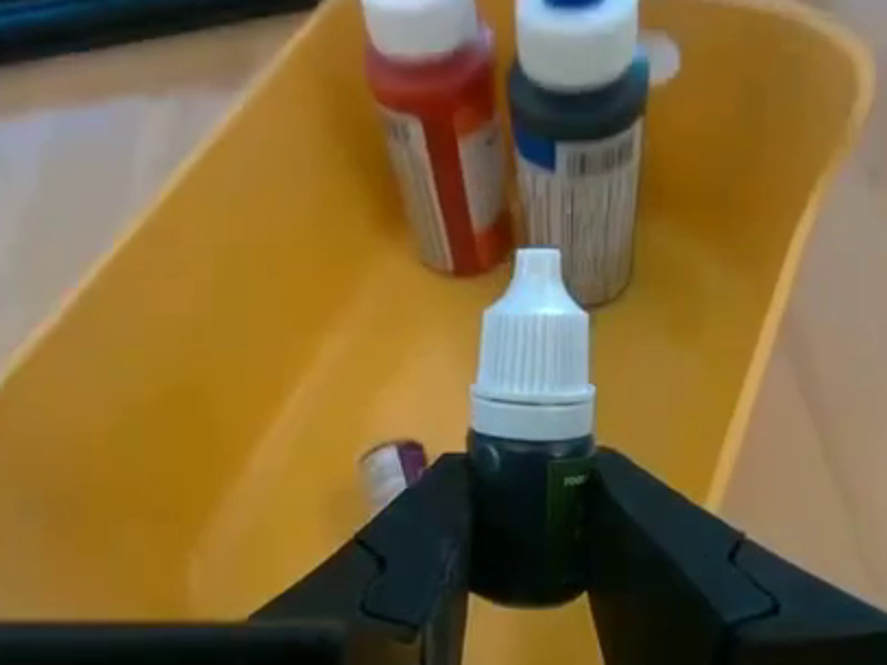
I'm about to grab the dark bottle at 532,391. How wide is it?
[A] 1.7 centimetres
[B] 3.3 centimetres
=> A
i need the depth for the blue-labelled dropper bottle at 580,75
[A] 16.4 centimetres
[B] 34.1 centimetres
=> A
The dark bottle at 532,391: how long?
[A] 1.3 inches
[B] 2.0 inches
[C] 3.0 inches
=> B
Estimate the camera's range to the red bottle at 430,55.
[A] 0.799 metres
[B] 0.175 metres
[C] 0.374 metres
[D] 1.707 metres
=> B
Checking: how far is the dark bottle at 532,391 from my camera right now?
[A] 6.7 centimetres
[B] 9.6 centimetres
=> B
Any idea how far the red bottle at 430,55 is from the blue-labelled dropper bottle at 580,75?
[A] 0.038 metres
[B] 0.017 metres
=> A
